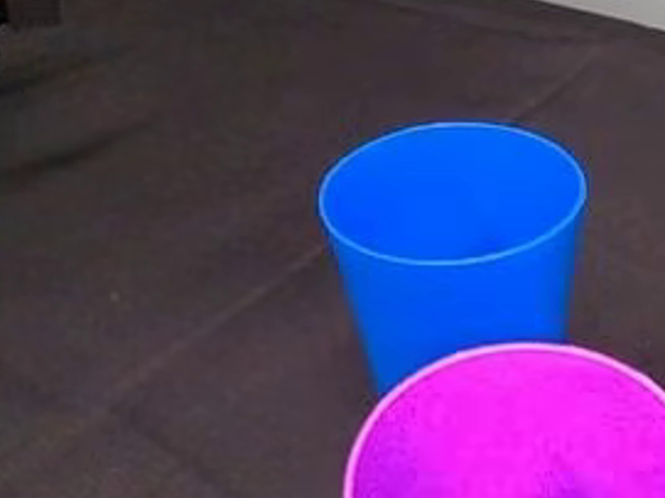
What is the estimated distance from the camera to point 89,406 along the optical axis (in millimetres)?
307

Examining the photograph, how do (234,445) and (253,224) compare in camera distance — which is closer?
(234,445)

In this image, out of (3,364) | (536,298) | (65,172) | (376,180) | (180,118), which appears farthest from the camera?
(180,118)

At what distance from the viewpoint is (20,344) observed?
33.7 centimetres

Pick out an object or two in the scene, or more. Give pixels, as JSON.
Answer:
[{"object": "blue cup", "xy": [452, 249]}]

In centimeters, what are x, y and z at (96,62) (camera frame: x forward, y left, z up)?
(52.8, 12.2, 9.8)

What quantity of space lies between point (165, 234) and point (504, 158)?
16.9 cm

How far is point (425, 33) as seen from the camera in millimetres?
515

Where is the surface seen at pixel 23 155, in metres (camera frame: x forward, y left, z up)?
(0.449, 0.135, 0.041)

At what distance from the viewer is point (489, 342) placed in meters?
0.222

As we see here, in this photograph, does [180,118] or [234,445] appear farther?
[180,118]

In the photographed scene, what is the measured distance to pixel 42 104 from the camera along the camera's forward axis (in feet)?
1.610

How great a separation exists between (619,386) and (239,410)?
15.4cm

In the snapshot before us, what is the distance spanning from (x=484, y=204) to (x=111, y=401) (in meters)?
0.131

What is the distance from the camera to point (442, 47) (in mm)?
497

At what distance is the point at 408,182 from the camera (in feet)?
0.848

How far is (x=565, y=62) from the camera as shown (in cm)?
46.4

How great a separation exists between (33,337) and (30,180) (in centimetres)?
11.1
